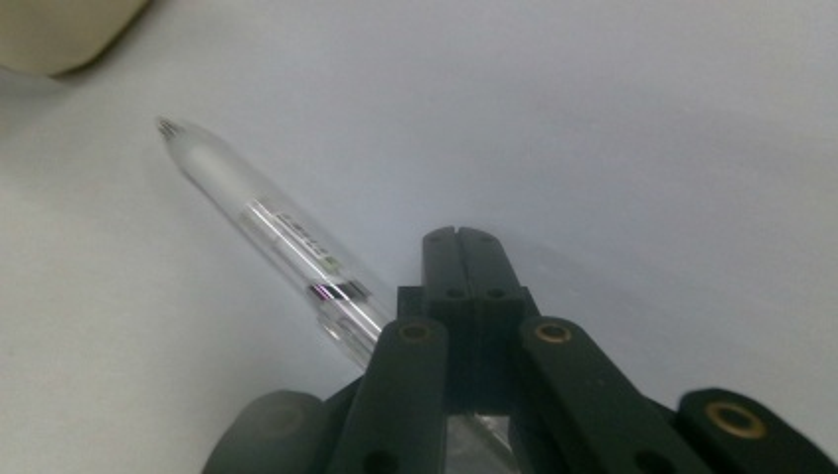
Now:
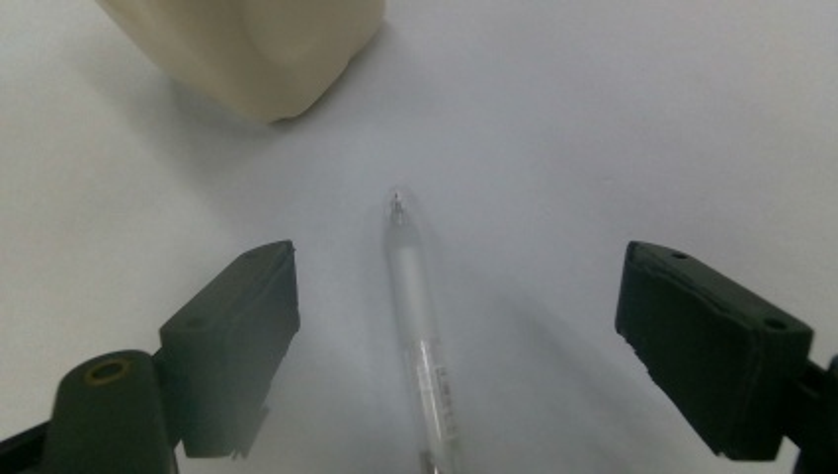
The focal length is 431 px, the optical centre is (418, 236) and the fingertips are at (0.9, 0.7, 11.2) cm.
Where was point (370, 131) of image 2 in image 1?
[166, 66]
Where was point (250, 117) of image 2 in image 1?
[30, 71]
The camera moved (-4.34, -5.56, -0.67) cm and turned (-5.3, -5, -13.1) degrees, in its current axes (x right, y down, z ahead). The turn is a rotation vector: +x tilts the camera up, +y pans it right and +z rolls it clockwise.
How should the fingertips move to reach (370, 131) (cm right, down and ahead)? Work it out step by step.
Same point in image 1: (166, 66)
Lens distortion: small
With the camera's turn undone = (166, 66) rotated by (5.3, 5, 13.1) degrees = (252, -23)
Parallax in y = -23 - 131 = -154 px
Pixels from centre = -23 - 236 = -259 px
Depth = (focal length · move down - pixels from centre · move ahead) / parallax = (431 · (-5.56) - (-259) · (-0.67)) / (-154) = (-2396.36 - 173.53) / (-154) = -2569.89 / (-154) = 16.7 cm
Right of the camera = (x - centre x) · depth / focal length = (370 - 418) · 16.7 / 431 = -1.9 cm
Down from the camera = (y - centre y) · depth / focal length = (131 - 236) · 16.7 / 431 = -4.1 cm
Offset = (right, down, depth) - fingertips = (-1.9, -4.1, 16.7) - (0.9, 0.7, 11.2) = (-2.8, -4.8, 5.5) cm
Would the fingertips close on that exact spot? no
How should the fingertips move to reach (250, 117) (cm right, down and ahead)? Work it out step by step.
Same point in image 1: (30, 71)
Lens distortion: small
With the camera's turn undone = (30, 71) rotated by (5.3, 5, 13.1) degrees = (126, -42)
Parallax in y = -42 - 117 = -159 px
Pixels from centre = -42 - 236 = -278 px
Depth = (focal length · move down - pixels from centre · move ahead) / parallax = (431 · (-5.56) - (-278) · (-0.67)) / (-159) = (-2396.36 - 186.26) / (-159) = -2582.62 / (-159) = 16.2 cm
Right of the camera = (x - centre x) · depth / focal length = (250 - 418) · 16.2 / 431 = -6.3 cm
Down from the camera = (y - centre y) · depth / focal length = (117 - 236) · 16.2 / 431 = -4.5 cm
Offset = (right, down, depth) - fingertips = (-6.3, -4.5, 16.2) - (0.9, 0.7, 11.2) = (-7.2, -5.2, 5.0) cm
Would the fingertips close on that exact spot? no
